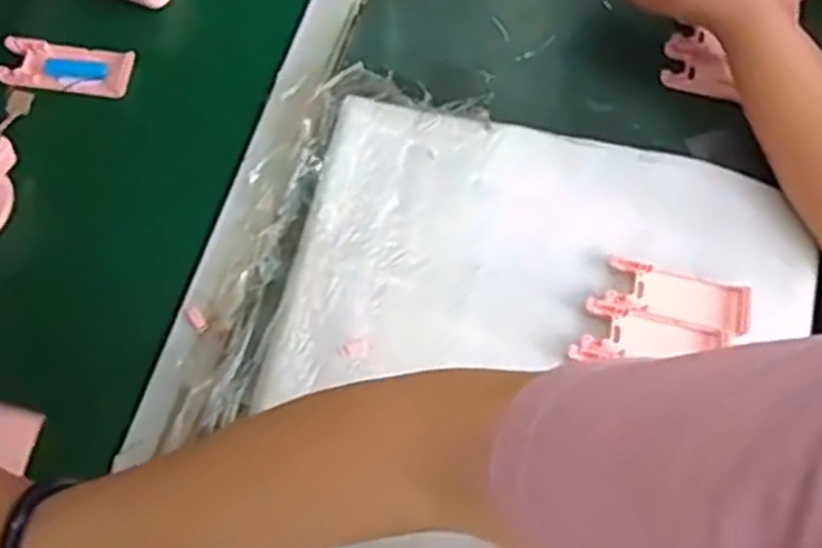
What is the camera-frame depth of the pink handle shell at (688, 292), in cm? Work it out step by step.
Opposite edges: (609, 268), (750, 302)
Actual size across the line of sight: about 10.7 cm
Apparent size = sqrt((750 - 609)^2 + (302 - 268)^2) = 145 px
Focal length: about 790 px
Distance from the camera = focal length * actual size / apparent size = 790 * 10.7 / 145 = 58.3 cm
